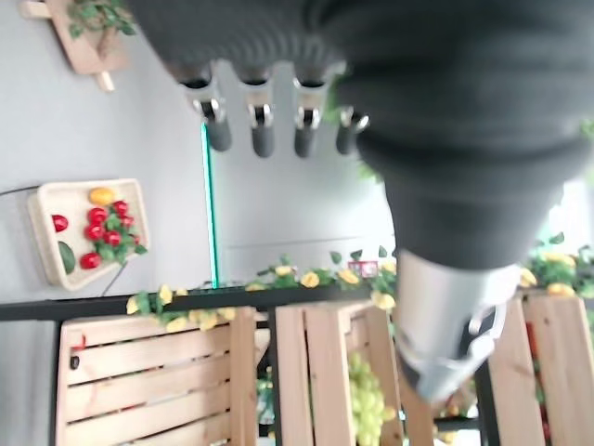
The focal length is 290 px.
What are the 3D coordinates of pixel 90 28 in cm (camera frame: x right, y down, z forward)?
(-72.5, -71.8, 97.5)

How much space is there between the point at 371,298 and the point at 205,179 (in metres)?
1.711

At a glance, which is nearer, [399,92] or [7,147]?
[399,92]

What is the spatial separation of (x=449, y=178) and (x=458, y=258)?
2.5 cm

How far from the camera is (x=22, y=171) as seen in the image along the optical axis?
81.8cm

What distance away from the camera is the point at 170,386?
69.3 centimetres

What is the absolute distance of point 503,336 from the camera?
0.492 m

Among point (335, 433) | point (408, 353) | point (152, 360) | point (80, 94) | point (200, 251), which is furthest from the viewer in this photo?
point (200, 251)

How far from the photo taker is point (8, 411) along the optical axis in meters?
0.763

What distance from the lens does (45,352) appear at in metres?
0.873

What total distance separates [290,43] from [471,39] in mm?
44

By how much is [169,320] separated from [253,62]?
53.9cm

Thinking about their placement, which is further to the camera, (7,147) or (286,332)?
(7,147)

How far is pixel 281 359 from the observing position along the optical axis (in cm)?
48.5

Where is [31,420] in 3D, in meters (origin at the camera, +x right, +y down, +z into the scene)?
(-0.790, 0.522, 0.823)

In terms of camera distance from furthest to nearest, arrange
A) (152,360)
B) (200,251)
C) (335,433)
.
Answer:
(200,251) → (152,360) → (335,433)

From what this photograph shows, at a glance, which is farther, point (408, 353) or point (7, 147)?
point (7, 147)

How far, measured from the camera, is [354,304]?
0.469 metres

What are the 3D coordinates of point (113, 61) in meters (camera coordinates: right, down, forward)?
(-0.734, -0.687, 1.117)

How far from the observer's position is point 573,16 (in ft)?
0.152

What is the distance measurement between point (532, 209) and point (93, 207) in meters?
1.262

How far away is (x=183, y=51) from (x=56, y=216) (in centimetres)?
104.8

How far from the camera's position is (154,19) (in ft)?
0.239
